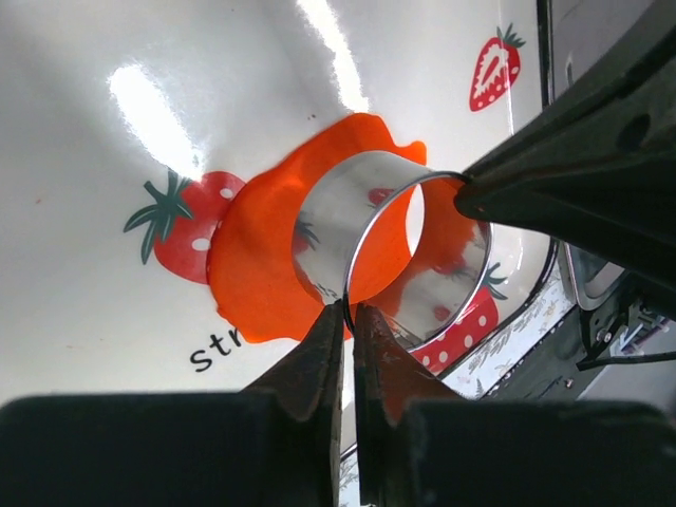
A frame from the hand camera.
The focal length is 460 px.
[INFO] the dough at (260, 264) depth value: 20 cm
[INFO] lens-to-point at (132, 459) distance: 3 cm
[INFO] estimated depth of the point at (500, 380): 35 cm
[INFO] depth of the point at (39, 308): 16 cm
